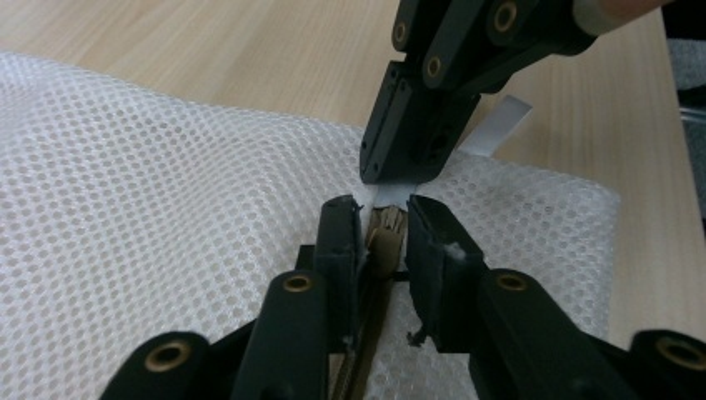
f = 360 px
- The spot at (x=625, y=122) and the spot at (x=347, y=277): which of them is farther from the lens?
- The spot at (x=625, y=122) is the more distant one.
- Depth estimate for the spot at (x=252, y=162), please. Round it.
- Depth: 13 cm.
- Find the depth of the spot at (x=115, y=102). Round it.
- Somewhere near 15 cm.
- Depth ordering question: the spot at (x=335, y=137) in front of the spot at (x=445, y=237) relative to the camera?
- No.
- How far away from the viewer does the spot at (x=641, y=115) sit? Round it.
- Its depth is about 15 cm.
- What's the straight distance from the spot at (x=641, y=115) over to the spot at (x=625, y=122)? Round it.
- I get 1 cm.
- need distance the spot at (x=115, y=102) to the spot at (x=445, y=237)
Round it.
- roughly 15 cm
